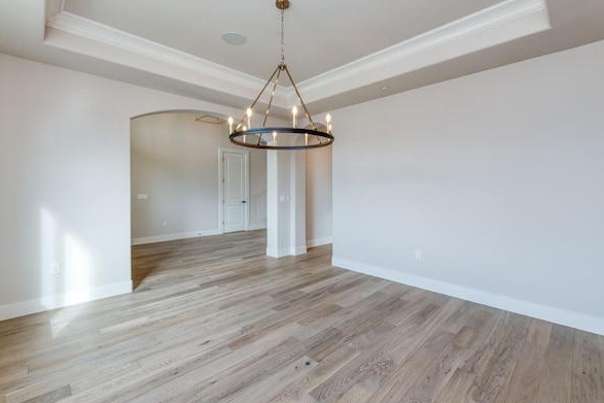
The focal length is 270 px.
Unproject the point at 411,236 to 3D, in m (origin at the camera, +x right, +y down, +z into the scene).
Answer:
(1.57, 0.51, 4.03)

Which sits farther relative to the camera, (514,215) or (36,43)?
(514,215)

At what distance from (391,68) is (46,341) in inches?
182

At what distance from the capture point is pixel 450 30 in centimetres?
289

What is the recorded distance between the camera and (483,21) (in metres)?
2.71

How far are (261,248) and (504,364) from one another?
4.68 m

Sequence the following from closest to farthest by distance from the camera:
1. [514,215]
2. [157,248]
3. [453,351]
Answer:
[453,351] → [514,215] → [157,248]

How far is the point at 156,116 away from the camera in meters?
6.80

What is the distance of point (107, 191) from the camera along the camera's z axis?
342 centimetres

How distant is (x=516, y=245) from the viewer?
3.17m

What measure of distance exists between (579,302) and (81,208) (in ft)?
18.1

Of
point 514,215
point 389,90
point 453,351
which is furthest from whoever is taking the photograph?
point 389,90

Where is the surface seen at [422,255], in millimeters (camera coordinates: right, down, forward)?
(1679, 749, 3913)

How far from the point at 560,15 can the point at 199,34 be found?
3283 millimetres

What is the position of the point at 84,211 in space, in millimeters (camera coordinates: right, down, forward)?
(-2654, 124, 3251)

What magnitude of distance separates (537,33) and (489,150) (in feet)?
3.96

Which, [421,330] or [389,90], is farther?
[389,90]

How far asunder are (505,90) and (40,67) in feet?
17.1

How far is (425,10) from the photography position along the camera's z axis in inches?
103

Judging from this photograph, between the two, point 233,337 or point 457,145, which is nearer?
point 233,337

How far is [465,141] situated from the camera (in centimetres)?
349

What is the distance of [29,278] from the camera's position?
2.93m

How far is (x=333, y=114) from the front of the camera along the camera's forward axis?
4.88 metres
